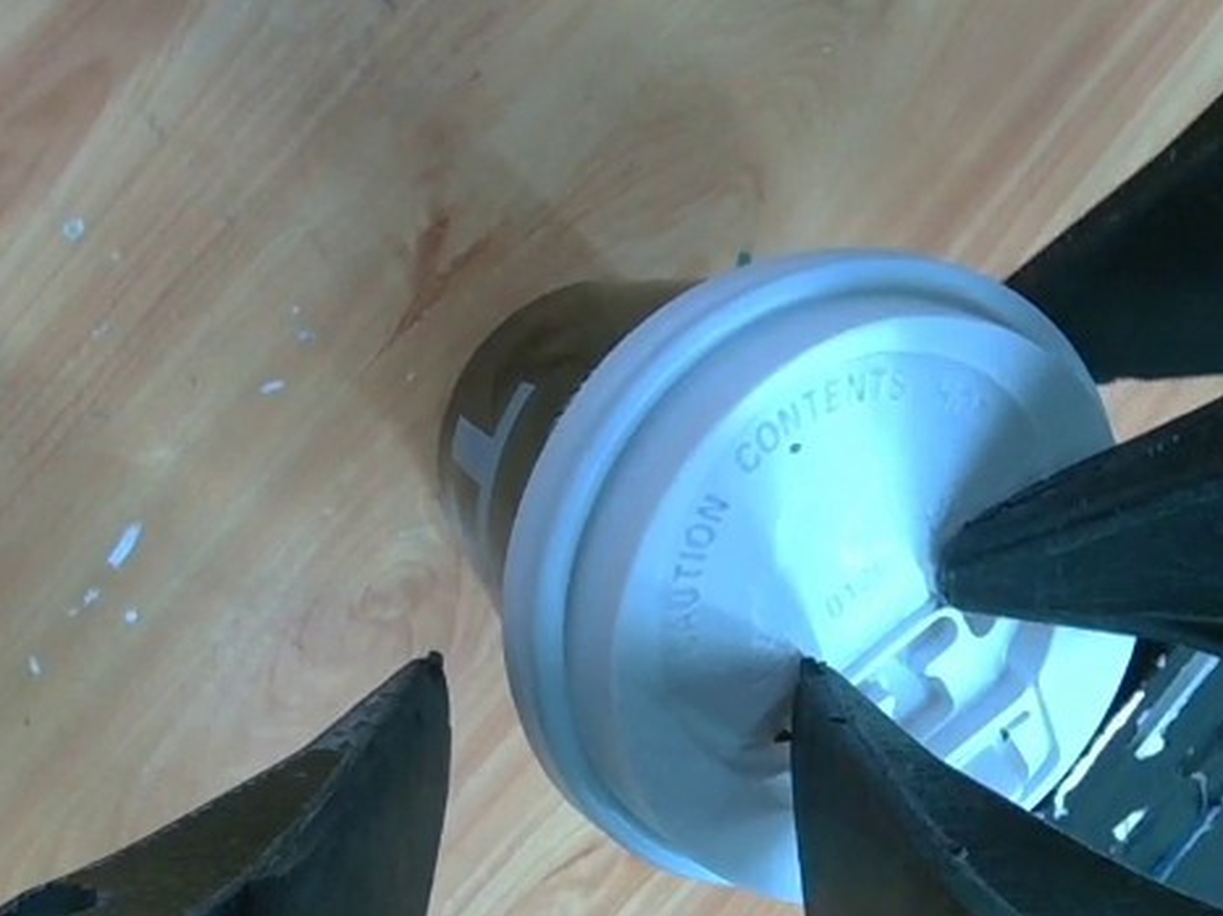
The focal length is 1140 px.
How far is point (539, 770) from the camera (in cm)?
25.2
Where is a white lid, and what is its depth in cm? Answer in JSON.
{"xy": [843, 395], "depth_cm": 13.4}
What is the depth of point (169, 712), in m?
0.213
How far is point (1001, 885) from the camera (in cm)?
8.0
